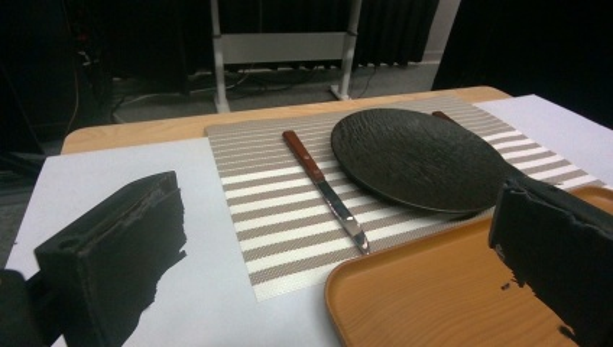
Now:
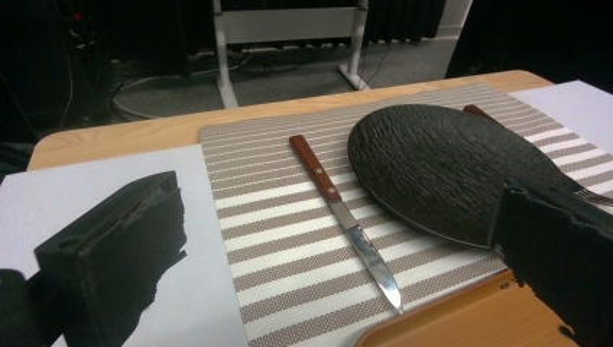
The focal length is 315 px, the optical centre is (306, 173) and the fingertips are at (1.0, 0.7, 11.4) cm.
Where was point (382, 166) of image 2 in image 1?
[359, 155]
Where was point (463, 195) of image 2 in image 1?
[424, 177]
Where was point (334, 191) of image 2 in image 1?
[319, 172]
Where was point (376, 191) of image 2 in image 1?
[354, 172]
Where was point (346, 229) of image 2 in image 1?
[328, 200]
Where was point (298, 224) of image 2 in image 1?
[289, 196]
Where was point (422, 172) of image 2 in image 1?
[392, 160]
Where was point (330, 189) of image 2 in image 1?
[316, 171]
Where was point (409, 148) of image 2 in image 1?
[383, 142]
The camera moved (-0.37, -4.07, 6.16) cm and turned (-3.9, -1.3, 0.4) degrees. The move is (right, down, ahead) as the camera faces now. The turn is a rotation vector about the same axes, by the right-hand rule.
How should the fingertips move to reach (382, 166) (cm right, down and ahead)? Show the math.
In image 1: (359, 155)
Lens distortion: small
Corrected for the turn = (359, 155) rotated by (3.9, 1.3, -0.4) degrees = (367, 133)
Disparity in y = 133 - 166 = -33 px
Pixels from centre = 133 - 173 = -40 px
Depth = (focal length * move down - pixels from centre * move ahead) / disparity = (315 * (-4.07) - (-40) * 6.16) / (-33) = (-1282.05 - (-246.4)) / (-33) = -1035.65 / (-33) = 31.4 cm
Right of the camera = (x - centre x) * depth / focal length = (382 - 306) * 31.4 / 315 = 7.6 cm
Down from the camera = (y - centre y) * depth / focal length = (166 - 173) * 31.4 / 315 = -0.7 cm
From the fingertips = (right, down, depth) - fingertips = (7.6, -0.7, 31.4) - (1.0, 0.7, 11.4) = (6.6, -1.4, 20.0) cm
Between the fingers? no
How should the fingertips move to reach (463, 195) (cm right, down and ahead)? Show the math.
In image 1: (424, 177)
Lens distortion: small
Corrected for the turn = (424, 177) rotated by (3.9, 1.3, -0.4) degrees = (432, 155)
Disparity in y = 155 - 195 = -40 px
Pixels from centre = 155 - 173 = -18 px
Depth = (focal length * move down - pixels from centre * move ahead) / disparity = (315 * (-4.07) - (-18) * 6.16) / (-40) = (-1282.05 - (-110.88)) / (-40) = -1171.17 / (-40) = 29.3 cm
Right of the camera = (x - centre x) * depth / focal length = (463 - 306) * 29.3 / 315 = 14.6 cm
Down from the camera = (y - centre y) * depth / focal length = (195 - 173) * 29.3 / 315 = 2.0 cm
From the fingertips = (right, down, depth) - fingertips = (14.6, 2.0, 29.3) - (1.0, 0.7, 11.4) = (13.6, 1.3, 17.9) cm
Between the fingers? no
